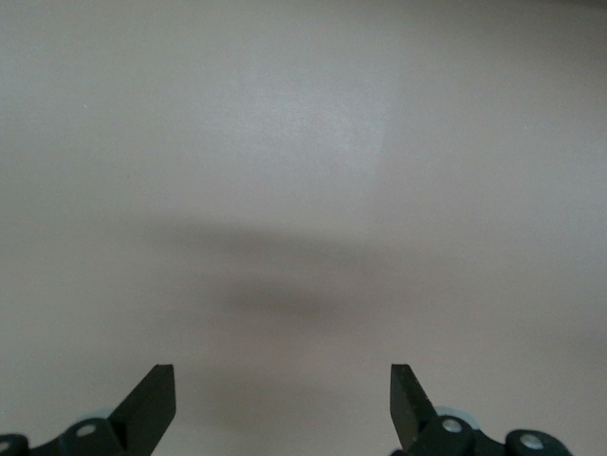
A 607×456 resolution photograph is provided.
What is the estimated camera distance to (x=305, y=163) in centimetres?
48.2

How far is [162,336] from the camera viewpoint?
51.1cm

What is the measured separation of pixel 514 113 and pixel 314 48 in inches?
10.76

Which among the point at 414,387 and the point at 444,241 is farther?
the point at 444,241

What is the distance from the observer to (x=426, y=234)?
50.0 centimetres

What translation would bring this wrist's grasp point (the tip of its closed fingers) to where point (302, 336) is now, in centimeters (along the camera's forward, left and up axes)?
(35.5, -0.4, -8.5)

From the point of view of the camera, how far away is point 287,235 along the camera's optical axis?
495 millimetres

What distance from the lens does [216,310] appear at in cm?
50.9

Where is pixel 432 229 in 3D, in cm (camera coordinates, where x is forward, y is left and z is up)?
(50.0, -17.2, 0.4)

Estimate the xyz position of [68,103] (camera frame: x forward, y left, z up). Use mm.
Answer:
(457, 298, 162)

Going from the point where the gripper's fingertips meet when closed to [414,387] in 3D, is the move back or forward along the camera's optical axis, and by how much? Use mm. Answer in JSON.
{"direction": "back", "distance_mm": 37}

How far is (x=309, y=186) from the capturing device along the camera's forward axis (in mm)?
487

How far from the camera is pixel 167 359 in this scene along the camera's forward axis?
0.516m

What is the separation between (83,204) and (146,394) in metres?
0.434

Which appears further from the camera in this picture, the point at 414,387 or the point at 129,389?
the point at 129,389

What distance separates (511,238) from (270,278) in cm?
33.7

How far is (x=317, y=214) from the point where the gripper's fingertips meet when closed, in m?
0.340

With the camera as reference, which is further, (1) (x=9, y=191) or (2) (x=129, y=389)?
(2) (x=129, y=389)

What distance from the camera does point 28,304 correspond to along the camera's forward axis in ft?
1.630

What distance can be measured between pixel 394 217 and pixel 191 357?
34.4 centimetres

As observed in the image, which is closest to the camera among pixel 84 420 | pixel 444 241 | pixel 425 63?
pixel 84 420

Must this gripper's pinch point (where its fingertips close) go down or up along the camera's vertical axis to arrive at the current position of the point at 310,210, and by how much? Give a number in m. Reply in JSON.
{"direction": "up", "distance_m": 0.091}

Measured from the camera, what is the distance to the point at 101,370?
516mm

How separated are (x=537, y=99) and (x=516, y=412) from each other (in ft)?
1.480

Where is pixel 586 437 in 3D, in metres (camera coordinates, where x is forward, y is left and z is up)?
(0.560, -0.428, -0.314)

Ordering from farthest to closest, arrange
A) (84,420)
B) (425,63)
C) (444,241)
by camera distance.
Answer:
1. (444,241)
2. (425,63)
3. (84,420)

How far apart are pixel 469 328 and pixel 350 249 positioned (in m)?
0.209
